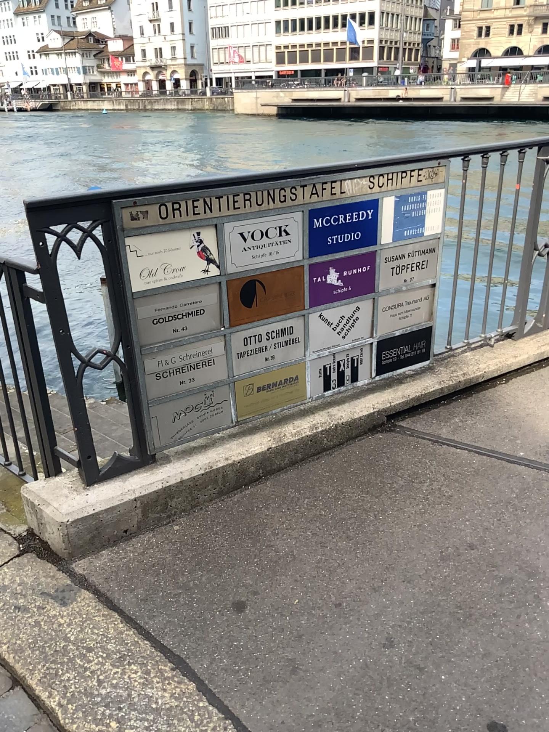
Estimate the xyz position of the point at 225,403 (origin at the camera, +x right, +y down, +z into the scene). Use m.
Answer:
(-0.18, 0.17, 2.35)

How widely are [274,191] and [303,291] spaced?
0.41m

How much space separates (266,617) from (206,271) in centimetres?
114

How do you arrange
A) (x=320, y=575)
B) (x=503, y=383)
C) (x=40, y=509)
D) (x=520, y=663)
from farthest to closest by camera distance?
1. (x=503, y=383)
2. (x=40, y=509)
3. (x=320, y=575)
4. (x=520, y=663)

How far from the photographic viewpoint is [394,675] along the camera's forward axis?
5.34ft

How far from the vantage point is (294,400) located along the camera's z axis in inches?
99.4

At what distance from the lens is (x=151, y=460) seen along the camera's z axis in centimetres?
229

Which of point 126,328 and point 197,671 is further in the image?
point 126,328

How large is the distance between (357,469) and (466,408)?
27.5 inches

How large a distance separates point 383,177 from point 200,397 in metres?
1.11

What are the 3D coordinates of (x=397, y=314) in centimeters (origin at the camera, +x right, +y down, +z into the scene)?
(55, -19, 268)

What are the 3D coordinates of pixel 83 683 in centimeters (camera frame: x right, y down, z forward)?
(-52, 89, 167)

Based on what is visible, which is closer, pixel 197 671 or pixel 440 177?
pixel 197 671

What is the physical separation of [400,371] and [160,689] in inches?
66.9

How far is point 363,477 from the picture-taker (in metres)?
2.41

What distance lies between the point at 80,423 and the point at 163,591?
0.62 metres

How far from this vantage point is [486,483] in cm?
232

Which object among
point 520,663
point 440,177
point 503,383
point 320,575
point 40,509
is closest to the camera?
point 520,663

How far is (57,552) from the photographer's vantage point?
212cm

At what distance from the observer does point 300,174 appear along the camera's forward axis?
220 centimetres

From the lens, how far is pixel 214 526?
222 cm

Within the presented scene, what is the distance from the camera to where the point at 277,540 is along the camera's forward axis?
2129mm
